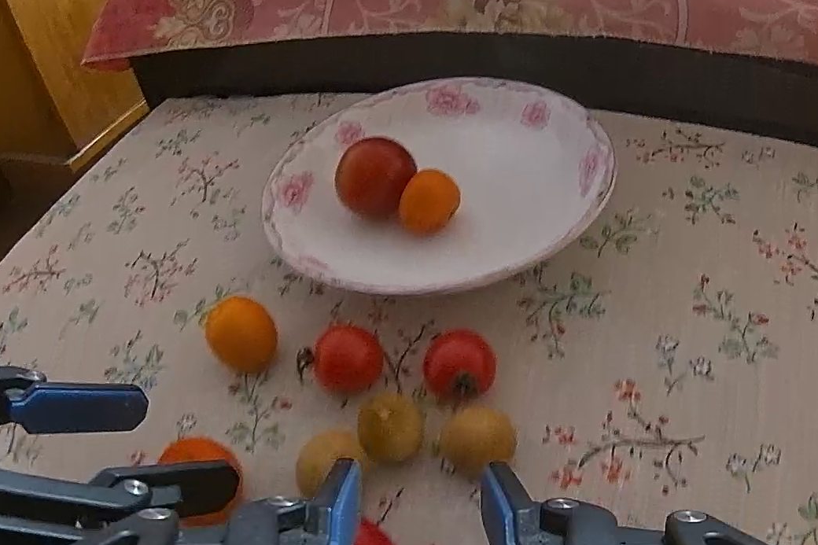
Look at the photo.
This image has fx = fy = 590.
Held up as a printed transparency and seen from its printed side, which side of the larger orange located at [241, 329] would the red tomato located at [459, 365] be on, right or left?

Right

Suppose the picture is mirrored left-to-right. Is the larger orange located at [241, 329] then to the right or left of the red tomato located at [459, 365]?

Right

